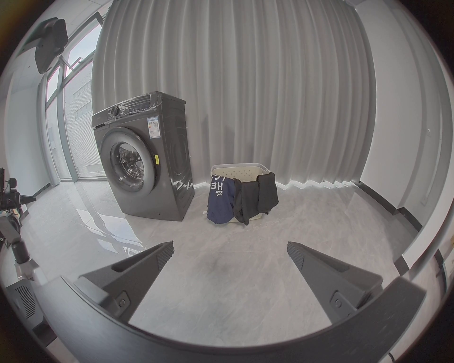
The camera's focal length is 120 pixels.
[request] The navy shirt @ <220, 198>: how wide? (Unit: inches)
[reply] 5.5 inches.
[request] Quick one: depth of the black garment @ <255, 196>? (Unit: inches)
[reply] 28.3 inches.
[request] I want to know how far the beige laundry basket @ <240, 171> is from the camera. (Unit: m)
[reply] 0.938 metres.
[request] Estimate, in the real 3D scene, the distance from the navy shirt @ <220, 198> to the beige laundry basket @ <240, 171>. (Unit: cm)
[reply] 34.9 centimetres.
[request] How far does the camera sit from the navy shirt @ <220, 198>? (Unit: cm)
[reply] 66.9 centimetres.
